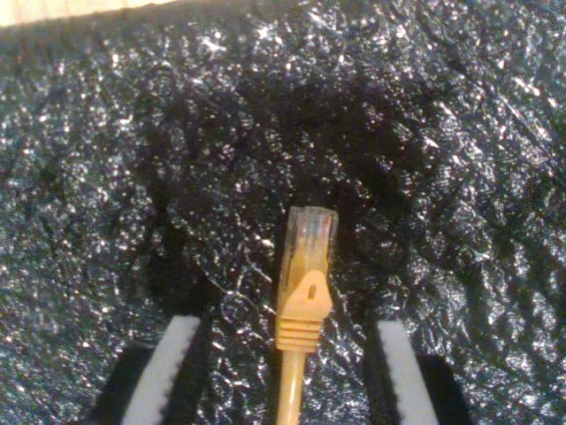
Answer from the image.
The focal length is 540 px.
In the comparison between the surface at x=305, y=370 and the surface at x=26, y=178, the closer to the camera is the surface at x=26, y=178.
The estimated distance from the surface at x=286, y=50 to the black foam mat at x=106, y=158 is 51 millimeters.
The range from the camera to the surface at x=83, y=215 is 137 millimeters.
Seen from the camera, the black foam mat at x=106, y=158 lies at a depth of 133 millimeters.
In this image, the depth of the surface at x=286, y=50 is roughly 128 millimeters.
